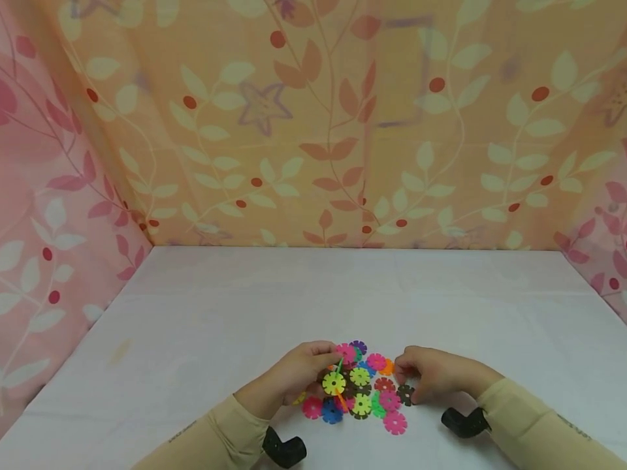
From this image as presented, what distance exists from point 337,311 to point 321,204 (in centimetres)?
25.6

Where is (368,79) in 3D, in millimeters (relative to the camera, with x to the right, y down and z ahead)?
(88, -280, 496)

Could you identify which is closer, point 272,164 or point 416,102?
point 416,102

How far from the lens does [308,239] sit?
2.498 feet

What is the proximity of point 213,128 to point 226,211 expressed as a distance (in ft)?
0.717

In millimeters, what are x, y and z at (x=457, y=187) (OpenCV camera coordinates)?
(296, -108, 626)

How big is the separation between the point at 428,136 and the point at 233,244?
0.536 metres

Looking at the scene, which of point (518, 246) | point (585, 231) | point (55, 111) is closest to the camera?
point (55, 111)

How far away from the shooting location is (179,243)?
0.803 m

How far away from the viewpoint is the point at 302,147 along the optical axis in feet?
1.944

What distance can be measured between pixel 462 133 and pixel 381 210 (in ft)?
0.761

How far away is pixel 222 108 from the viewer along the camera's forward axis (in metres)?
0.549

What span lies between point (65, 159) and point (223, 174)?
268 mm

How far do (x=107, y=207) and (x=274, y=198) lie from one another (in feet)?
1.106

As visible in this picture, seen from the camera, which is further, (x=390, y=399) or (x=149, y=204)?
(x=149, y=204)

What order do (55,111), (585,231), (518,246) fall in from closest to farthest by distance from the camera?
(55,111)
(585,231)
(518,246)

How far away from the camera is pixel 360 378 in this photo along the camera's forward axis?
1.611 ft

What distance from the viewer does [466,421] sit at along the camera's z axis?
395 mm

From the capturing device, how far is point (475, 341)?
537 millimetres

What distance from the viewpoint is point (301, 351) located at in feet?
1.421

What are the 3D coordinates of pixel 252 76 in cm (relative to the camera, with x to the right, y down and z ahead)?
(-10.3, -29.5, 51.1)

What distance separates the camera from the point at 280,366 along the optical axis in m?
0.408

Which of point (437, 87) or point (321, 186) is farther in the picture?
point (321, 186)
